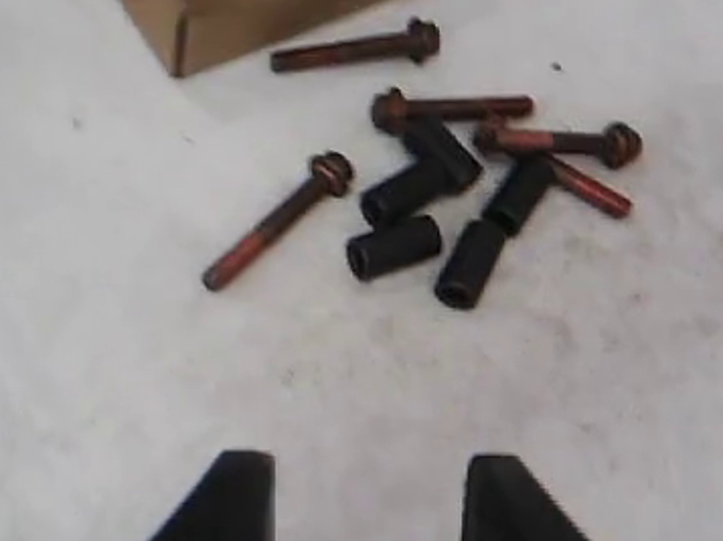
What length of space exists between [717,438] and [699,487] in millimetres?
22

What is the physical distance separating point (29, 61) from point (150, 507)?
183mm

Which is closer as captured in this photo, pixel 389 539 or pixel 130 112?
pixel 389 539

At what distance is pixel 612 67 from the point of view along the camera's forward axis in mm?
464

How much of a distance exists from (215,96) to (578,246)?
0.527 ft

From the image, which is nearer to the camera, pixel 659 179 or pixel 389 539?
pixel 389 539

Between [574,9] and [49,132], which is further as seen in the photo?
[574,9]

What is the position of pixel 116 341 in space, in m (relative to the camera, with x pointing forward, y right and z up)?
(0.347, -0.085, -0.025)

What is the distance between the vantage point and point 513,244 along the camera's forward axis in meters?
0.405

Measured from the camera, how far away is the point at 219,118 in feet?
1.314

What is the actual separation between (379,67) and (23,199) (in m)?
0.160

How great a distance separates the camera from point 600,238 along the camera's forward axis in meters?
0.416

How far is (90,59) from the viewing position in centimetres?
39.9

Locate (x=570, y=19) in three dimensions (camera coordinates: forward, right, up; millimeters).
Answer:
(472, 99, 119)

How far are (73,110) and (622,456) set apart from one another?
24.6 cm

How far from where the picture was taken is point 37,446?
0.326m

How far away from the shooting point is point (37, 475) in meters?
0.322

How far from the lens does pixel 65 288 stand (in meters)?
0.352

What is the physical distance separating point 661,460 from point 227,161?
20.0 centimetres

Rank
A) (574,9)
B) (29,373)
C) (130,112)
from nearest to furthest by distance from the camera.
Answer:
(29,373) → (130,112) → (574,9)

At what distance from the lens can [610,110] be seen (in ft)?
1.479

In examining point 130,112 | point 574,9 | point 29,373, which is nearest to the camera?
point 29,373

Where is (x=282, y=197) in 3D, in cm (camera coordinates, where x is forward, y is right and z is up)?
(39.0, -3.1, 2.9)
